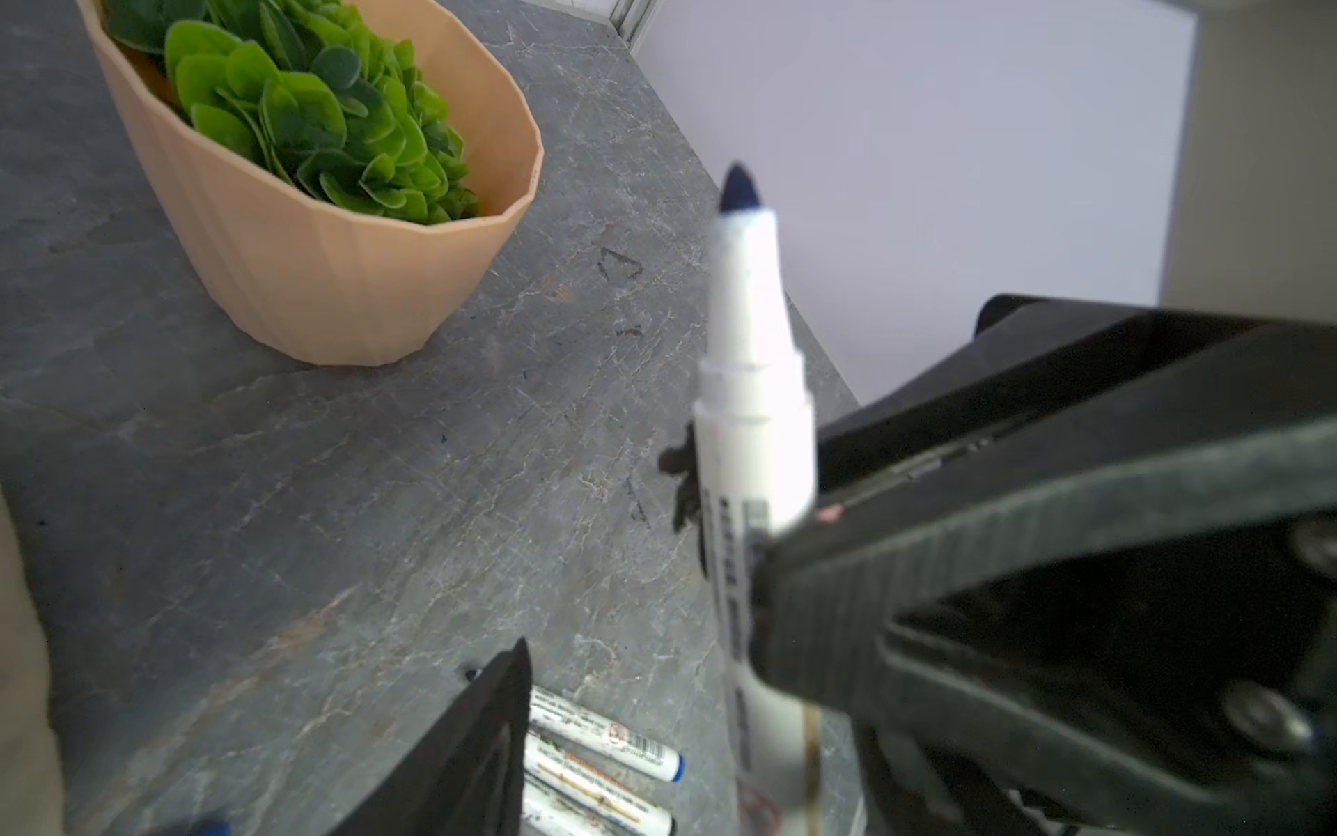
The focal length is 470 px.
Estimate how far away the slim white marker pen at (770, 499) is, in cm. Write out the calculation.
Actual size ≈ 1.4 cm
Edges: (701, 504), (814, 497)
Apparent size = sqrt((814 - 701)^2 + (504 - 497)^2) = 113 px
Depth = focal length * actual size / apparent size = 470 * 1.4 / 113 = 5.8 cm
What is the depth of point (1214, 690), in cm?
5.9
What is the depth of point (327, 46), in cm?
16.8
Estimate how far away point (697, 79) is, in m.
0.595
